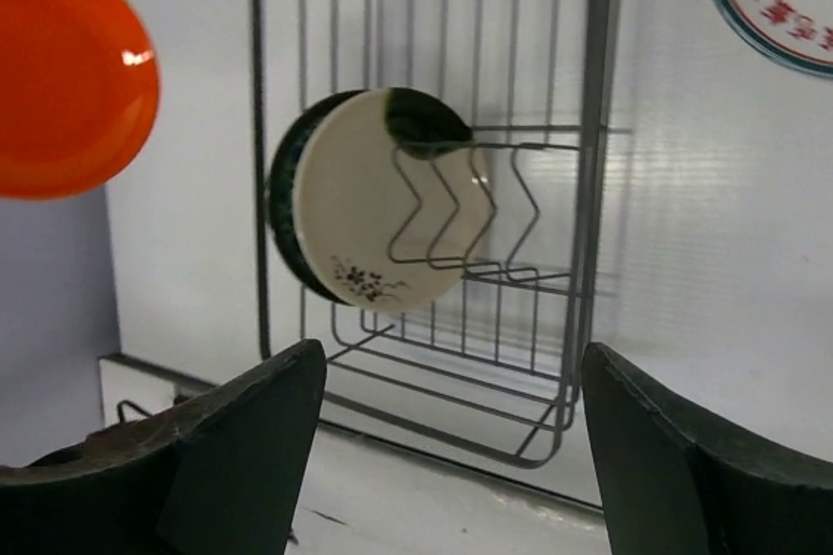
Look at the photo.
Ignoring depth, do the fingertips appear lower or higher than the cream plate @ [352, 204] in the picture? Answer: Lower.
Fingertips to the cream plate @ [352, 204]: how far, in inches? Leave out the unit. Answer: 9.5
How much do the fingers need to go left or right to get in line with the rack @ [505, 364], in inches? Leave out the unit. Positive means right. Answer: 1.2
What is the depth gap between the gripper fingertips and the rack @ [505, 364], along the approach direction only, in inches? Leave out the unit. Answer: 6.2
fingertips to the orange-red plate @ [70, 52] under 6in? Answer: No.
